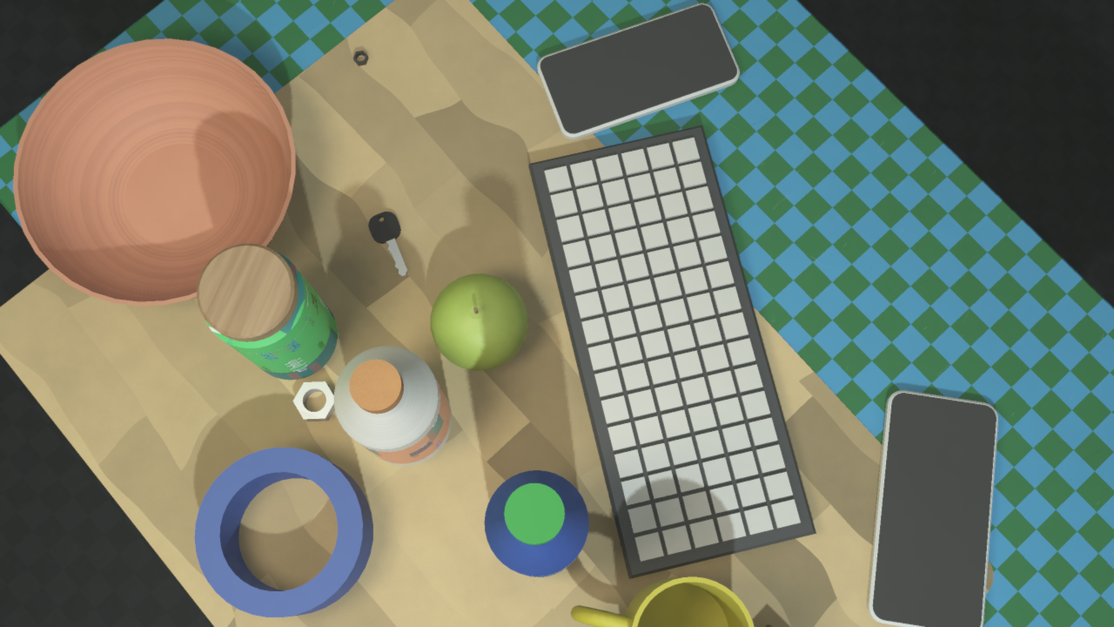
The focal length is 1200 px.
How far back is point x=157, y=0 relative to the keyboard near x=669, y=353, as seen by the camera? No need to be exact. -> 948 mm.
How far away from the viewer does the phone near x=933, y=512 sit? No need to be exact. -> 819 mm.
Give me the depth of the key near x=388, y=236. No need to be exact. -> 865 mm.
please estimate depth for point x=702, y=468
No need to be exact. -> 819 mm.
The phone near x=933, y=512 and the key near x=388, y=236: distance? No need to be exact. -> 426 mm.
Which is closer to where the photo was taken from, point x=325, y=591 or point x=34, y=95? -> Point x=325, y=591.
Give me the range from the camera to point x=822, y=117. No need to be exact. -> 891 mm.
